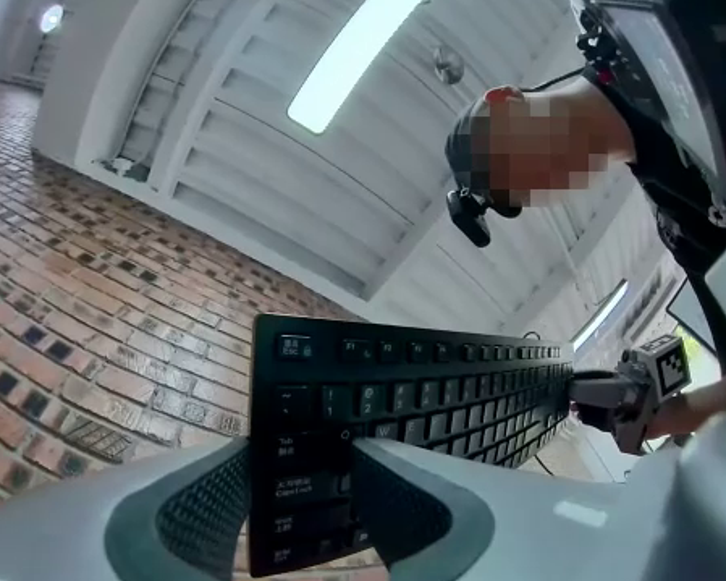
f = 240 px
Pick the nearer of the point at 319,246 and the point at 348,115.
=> the point at 348,115
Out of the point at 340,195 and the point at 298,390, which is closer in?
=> the point at 298,390
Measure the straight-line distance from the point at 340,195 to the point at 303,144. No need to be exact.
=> around 0.4 m
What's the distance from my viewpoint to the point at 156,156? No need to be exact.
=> around 1.0 m
